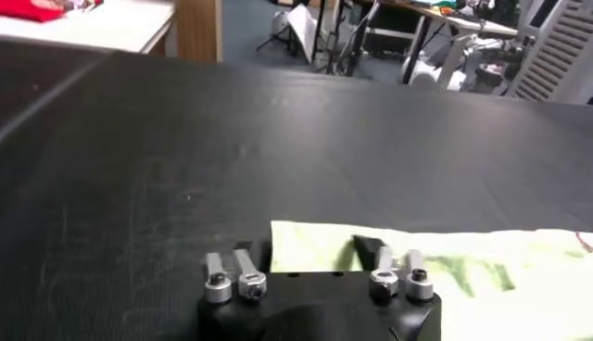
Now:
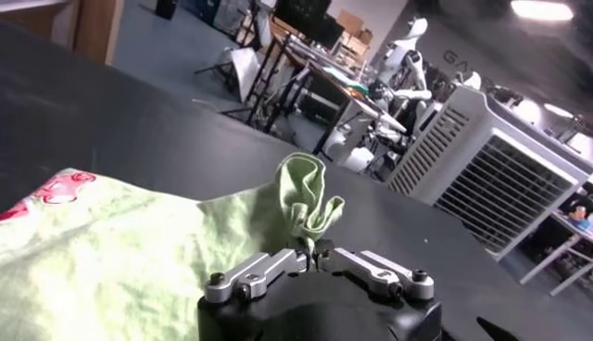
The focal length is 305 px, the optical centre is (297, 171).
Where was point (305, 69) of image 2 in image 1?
[374, 5]
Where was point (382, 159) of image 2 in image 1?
[474, 76]
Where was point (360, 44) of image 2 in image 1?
out of view
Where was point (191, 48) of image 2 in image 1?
[244, 27]
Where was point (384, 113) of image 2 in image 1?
[484, 21]
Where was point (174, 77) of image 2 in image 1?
[242, 60]
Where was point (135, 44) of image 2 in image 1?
hidden
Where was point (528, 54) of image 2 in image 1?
out of view
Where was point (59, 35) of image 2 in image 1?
[170, 56]
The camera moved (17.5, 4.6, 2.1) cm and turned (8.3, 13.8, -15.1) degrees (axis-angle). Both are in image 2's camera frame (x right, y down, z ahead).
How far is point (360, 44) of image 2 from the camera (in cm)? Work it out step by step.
Same point in image 1: out of view, so can't triangulate
Depth by eye ≈ 676.4 cm
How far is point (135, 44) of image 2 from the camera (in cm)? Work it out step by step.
Same point in image 1: hidden, so can't triangulate
Depth by eye ≈ 297.3 cm
